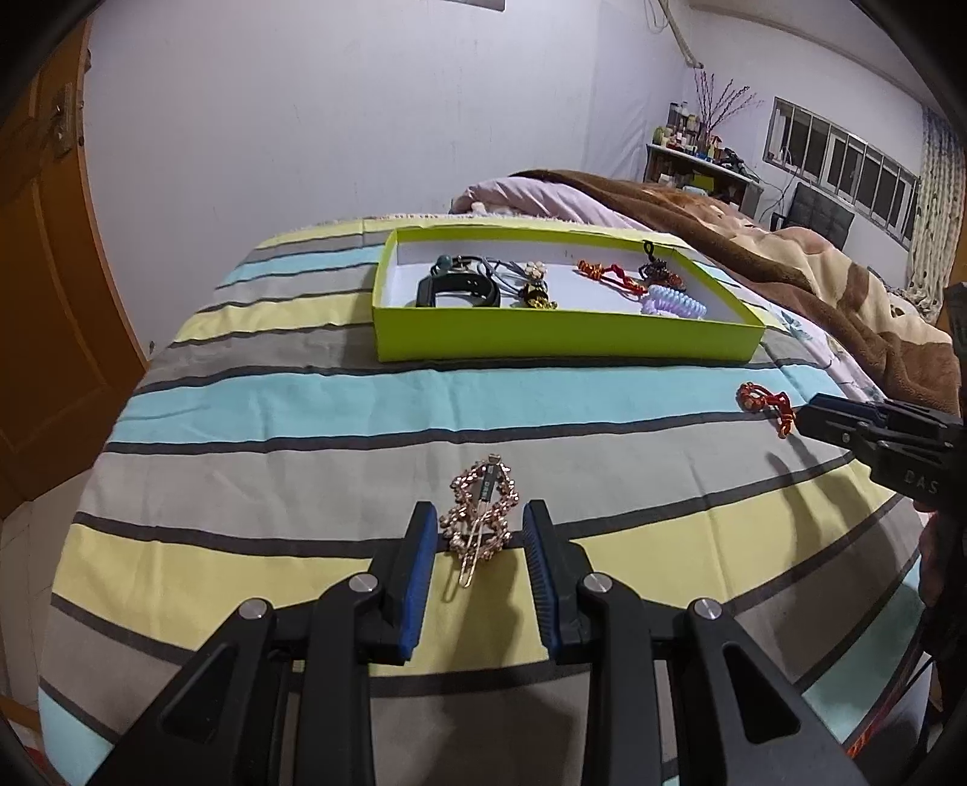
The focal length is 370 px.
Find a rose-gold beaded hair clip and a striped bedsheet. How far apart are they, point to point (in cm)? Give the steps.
Rose-gold beaded hair clip: at (475, 514), depth ≈ 13.7 cm
Striped bedsheet: at (266, 454), depth ≈ 15.2 cm
Offset in the image plane ≈ 9.8 cm
Depth offset = 15.2 - 13.7 = 1.5 cm
Distance = sqrt(offset in the image plane^2 + depth offset^2) = sqrt(9.8^2 + 1.5^2) = 9.9 cm
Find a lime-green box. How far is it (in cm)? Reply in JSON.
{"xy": [592, 320], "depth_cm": 19.5}
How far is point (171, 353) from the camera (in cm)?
20.2
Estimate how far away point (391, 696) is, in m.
0.089
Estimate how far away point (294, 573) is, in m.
0.116
